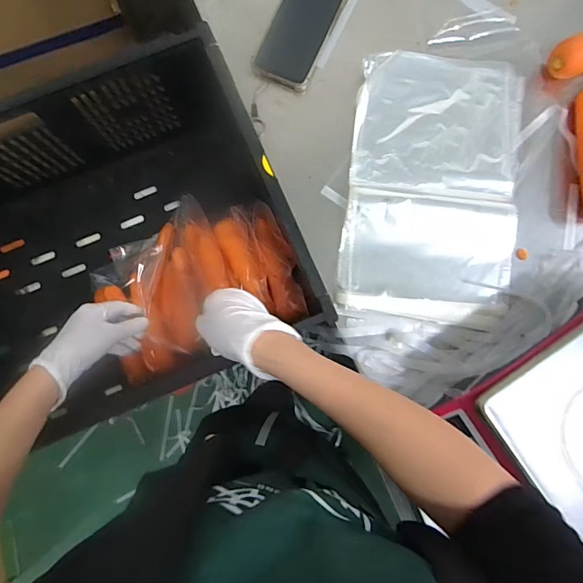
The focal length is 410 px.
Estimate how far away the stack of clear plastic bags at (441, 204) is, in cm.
50.7
